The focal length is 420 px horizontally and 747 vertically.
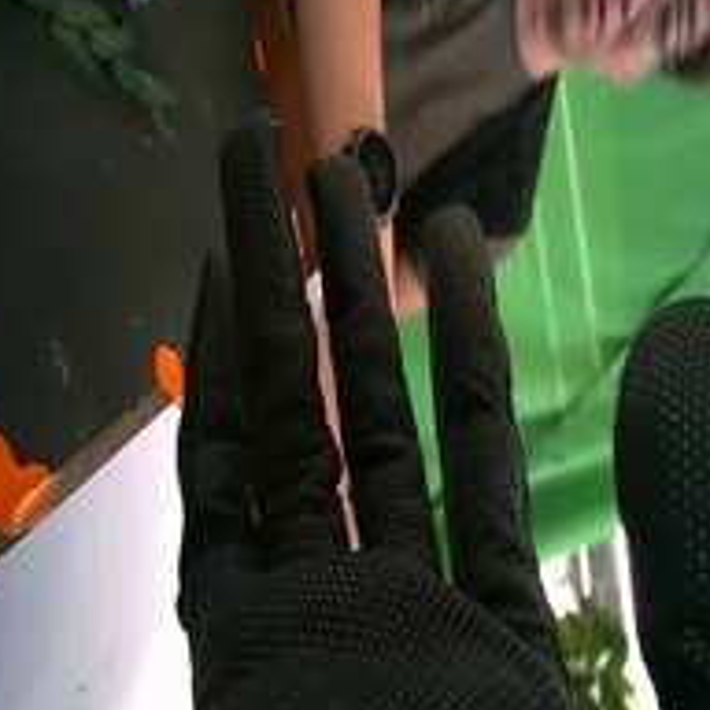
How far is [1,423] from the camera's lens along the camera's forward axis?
135 mm

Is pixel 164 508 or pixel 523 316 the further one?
pixel 523 316

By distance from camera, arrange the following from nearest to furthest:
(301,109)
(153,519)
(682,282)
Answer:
(153,519)
(301,109)
(682,282)

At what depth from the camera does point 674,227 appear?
4.333ft

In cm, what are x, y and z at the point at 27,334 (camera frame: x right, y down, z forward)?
(-11.5, -0.4, 14.8)

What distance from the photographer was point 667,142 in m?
1.311

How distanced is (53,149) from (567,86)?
1493mm

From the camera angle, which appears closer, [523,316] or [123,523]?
[123,523]

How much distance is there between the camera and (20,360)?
14.4cm

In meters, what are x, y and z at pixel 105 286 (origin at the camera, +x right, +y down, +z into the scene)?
(-0.109, -0.017, 0.183)

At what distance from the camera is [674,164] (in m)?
1.311

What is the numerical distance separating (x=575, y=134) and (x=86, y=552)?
1515 millimetres

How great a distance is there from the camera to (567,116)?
1348 millimetres

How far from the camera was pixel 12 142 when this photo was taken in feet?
0.507

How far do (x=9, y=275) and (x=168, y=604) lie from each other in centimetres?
9.6

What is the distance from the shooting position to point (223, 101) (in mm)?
317

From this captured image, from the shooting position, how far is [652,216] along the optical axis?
1329mm

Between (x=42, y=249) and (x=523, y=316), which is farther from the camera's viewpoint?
(x=523, y=316)

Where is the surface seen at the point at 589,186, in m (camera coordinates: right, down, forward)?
(0.772, -0.311, 1.353)

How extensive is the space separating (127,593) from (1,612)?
0.046m

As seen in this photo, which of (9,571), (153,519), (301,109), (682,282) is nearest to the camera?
(9,571)

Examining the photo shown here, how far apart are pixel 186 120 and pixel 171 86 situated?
1.4 cm

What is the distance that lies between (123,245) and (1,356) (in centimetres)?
6.6
